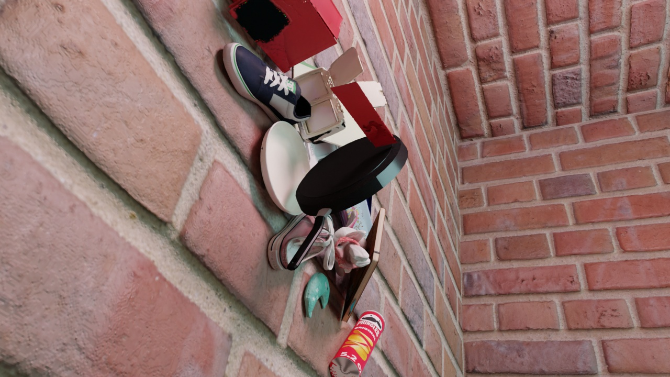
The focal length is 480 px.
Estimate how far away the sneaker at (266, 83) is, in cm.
88.4
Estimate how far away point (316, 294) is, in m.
0.984
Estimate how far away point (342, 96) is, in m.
0.943
